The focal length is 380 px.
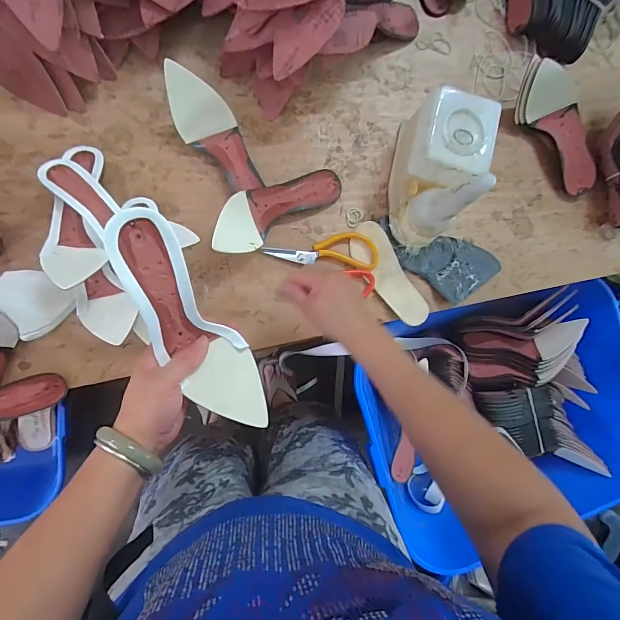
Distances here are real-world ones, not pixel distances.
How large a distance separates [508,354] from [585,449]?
30.1 centimetres

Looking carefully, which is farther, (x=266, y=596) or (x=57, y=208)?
(x=57, y=208)

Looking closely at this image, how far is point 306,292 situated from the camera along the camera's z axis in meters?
0.44

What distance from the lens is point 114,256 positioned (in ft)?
0.98

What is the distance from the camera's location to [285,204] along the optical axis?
1.916 ft

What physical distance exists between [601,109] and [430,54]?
13.25 inches

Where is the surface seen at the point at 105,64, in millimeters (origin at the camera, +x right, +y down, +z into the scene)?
(-299, -359, 551)

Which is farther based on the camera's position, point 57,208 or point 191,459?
point 191,459

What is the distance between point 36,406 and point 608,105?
3.468ft

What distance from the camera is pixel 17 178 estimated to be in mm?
533

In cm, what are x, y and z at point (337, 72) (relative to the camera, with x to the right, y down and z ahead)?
(4.6, -39.8, 63.2)

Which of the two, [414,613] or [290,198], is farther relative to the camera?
[290,198]

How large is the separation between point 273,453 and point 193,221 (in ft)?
1.72

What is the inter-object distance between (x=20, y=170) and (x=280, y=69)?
0.39 metres

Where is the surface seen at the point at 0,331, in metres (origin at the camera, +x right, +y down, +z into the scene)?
(-0.381, 0.026, 0.463)

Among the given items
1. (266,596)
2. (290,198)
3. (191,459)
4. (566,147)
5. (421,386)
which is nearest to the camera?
(266,596)

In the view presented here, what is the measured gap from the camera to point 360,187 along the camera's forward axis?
2.043 feet

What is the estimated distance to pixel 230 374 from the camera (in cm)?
39.0

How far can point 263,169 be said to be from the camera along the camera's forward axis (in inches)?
23.35

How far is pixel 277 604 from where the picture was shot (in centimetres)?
23.1

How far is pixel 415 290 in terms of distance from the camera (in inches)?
24.04

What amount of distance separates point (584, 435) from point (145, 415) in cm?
96.7

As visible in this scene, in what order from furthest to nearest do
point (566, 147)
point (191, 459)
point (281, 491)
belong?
point (191, 459) → point (566, 147) → point (281, 491)
